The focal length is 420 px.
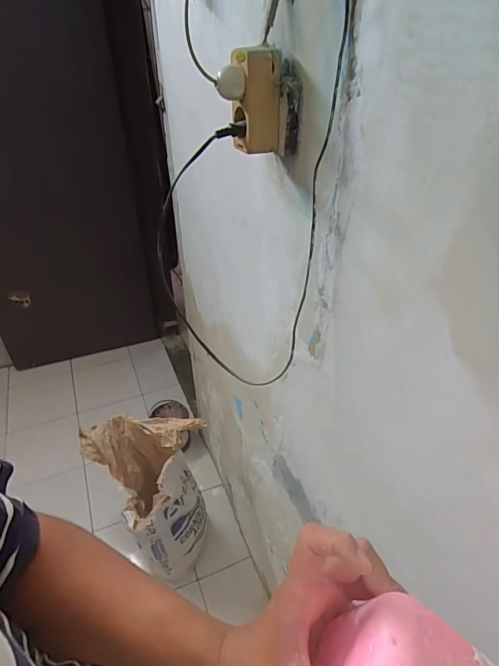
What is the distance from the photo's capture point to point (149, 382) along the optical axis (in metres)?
2.052

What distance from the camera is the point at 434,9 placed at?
0.310 m

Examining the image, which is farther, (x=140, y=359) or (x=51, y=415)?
(x=140, y=359)

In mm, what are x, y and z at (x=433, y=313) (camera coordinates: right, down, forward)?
(169, -18, 388)

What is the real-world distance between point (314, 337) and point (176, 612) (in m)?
0.382

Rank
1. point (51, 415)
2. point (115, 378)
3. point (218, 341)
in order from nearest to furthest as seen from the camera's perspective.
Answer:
point (218, 341) → point (51, 415) → point (115, 378)

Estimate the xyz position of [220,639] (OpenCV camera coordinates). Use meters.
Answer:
(-0.021, 0.221, 0.304)

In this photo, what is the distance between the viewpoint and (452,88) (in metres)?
0.312

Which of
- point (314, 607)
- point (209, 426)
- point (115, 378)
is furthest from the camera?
point (115, 378)

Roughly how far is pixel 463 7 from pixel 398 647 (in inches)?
16.10

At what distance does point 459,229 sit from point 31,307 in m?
1.949

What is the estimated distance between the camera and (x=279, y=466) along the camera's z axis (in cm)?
90.9

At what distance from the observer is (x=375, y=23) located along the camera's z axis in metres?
0.359

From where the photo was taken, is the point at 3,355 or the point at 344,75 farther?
the point at 3,355

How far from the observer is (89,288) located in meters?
1.949

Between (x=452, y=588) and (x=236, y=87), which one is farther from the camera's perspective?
(x=236, y=87)

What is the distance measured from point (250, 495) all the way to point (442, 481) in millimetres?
911

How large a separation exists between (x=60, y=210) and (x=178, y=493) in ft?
3.564

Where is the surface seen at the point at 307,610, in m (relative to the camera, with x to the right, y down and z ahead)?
(0.037, 0.177, 0.269)

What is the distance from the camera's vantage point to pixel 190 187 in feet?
3.366

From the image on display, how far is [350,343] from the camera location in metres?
0.534

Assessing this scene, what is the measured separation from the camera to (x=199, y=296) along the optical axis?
3.825ft

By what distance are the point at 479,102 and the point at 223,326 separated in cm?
84.4
